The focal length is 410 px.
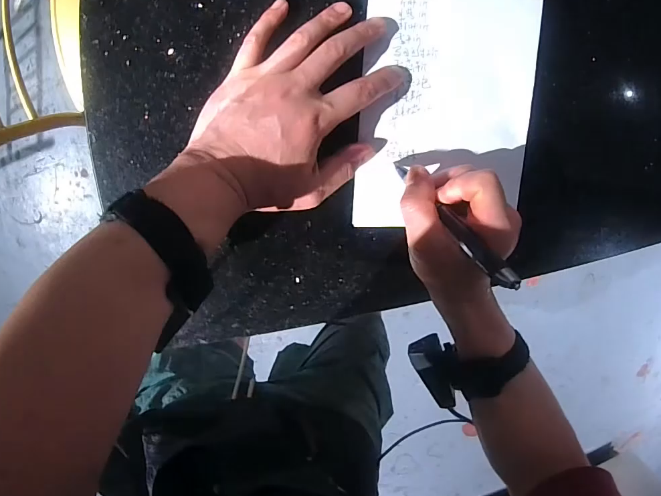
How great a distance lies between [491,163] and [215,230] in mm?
229

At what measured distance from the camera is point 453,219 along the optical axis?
27.3 cm

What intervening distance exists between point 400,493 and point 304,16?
6.286 feet

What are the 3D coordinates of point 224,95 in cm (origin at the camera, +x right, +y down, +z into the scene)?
(-7.7, -10.4, 26.7)

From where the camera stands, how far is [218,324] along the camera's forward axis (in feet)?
1.138

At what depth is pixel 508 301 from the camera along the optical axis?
4.486 feet

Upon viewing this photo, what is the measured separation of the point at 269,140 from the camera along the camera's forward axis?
0.257 m

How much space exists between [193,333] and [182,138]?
165 mm

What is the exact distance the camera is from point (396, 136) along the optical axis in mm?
311

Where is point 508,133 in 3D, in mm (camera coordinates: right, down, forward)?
(148, -98, 316)

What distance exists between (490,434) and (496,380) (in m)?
0.062

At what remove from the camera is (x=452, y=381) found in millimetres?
341

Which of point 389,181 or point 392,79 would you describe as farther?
point 389,181

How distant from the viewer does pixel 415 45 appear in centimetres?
28.8

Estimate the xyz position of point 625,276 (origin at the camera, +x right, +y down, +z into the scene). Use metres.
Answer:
(1.193, 0.122, 1.361)

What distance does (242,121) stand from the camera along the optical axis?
25.9 centimetres

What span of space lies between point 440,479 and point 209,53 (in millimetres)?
1804

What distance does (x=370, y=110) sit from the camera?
0.302 meters

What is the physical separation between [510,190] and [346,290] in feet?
0.555
